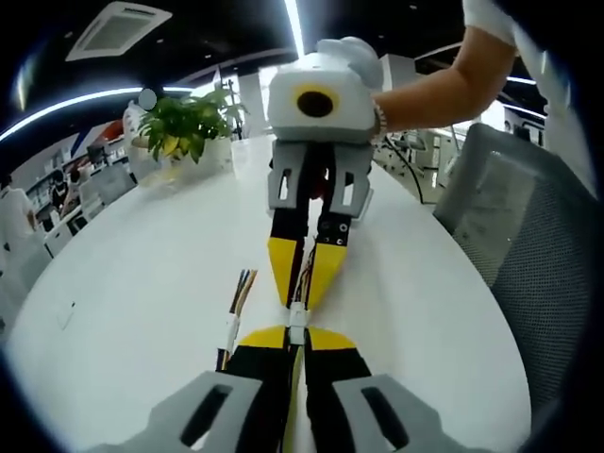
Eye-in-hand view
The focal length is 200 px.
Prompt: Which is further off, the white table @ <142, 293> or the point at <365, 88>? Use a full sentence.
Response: Checking the white table @ <142, 293> against the point at <365, 88>, the farther from the camera turns out to be the white table @ <142, 293>.

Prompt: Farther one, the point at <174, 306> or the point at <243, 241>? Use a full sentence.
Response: In terms of distance to the camera, between the point at <174, 306> and the point at <243, 241> the larger belongs to the point at <243, 241>.

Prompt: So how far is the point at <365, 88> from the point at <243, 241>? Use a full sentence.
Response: A string stretched from the point at <365, 88> to the point at <243, 241> would measure 22.5 cm.

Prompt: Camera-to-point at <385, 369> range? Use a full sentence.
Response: The point at <385, 369> has a depth from the camera of 10.7 cm.

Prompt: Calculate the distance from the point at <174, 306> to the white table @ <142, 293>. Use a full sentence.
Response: The segment joining the point at <174, 306> and the white table @ <142, 293> has a length of 6.8 cm.

